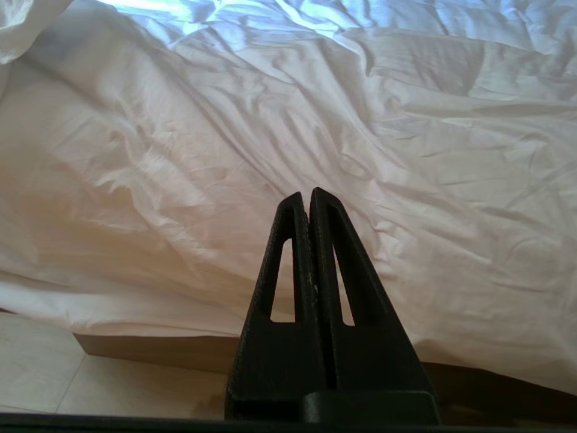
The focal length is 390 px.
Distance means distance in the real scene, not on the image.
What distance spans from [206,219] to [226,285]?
3.13 inches

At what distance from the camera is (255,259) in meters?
0.39

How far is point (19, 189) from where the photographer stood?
0.42m

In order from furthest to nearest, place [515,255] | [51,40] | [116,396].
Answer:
[116,396]
[51,40]
[515,255]

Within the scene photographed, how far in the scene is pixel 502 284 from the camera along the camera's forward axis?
1.248 ft

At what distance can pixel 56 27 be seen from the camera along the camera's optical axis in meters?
0.49

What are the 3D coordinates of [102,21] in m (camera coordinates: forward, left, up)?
(0.492, 0.237, 0.248)

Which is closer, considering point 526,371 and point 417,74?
point 526,371

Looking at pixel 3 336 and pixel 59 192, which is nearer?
pixel 59 192

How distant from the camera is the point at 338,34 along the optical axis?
642 mm

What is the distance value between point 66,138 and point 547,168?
50.3cm

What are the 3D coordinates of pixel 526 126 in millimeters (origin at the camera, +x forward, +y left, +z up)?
(435, -255, 97)

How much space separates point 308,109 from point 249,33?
0.28m

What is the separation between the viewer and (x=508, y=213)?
15.40 inches

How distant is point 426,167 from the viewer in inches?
16.09

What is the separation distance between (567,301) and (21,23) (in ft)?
2.00

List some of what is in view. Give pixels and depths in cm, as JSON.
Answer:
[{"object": "duvet", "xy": [308, 121], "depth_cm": 44.4}]

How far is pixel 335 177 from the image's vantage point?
0.41 metres
